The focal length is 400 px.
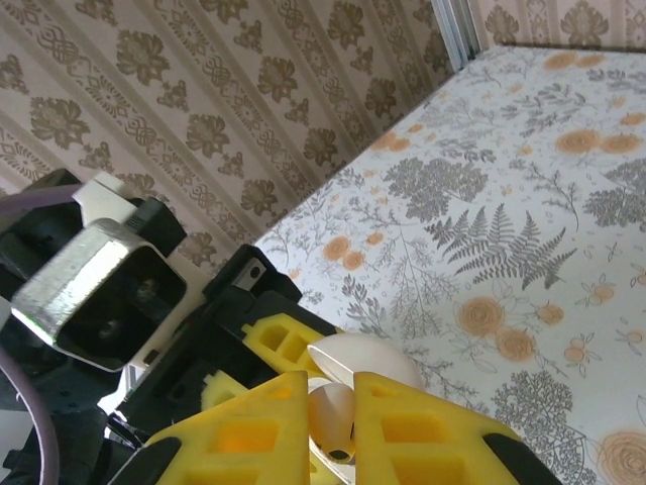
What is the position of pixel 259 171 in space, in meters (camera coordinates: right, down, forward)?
(-0.113, -0.121, 0.673)

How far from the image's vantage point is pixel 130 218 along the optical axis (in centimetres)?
14.5

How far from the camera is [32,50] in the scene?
47.8 cm

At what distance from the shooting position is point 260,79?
610 millimetres

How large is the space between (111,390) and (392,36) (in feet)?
2.168

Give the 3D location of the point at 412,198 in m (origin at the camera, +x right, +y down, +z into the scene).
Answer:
(0.112, -0.057, 0.513)

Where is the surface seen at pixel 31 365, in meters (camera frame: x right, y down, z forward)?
(-0.178, 0.074, 0.236)

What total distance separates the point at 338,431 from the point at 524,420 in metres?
0.265

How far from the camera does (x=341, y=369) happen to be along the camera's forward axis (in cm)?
12.5

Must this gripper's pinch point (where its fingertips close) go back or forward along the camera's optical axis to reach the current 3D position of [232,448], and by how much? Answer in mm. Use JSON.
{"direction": "back", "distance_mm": 20}

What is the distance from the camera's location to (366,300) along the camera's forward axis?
44.2cm

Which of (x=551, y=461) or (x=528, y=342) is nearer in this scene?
(x=551, y=461)

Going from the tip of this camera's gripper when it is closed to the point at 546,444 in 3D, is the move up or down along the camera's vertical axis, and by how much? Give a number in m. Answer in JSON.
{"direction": "down", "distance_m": 0.106}

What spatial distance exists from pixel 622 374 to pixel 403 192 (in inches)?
12.56

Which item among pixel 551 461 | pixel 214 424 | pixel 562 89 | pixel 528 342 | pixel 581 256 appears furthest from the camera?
pixel 562 89

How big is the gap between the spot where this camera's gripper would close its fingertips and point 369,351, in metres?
0.033

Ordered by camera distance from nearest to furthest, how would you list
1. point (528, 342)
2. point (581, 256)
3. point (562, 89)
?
point (528, 342)
point (581, 256)
point (562, 89)

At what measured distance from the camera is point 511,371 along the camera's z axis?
0.317 m

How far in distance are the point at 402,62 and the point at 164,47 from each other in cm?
39.8

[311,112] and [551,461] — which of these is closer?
[551,461]

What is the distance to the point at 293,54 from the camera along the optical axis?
0.614 metres

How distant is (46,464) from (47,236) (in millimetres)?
123

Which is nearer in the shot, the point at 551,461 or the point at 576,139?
the point at 551,461

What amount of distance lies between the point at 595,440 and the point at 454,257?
20.1cm

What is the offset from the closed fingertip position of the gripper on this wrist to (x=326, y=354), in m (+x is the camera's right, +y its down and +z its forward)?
(-0.001, 0.000, 0.033)

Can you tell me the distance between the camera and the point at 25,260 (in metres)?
0.184

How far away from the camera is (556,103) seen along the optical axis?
492mm
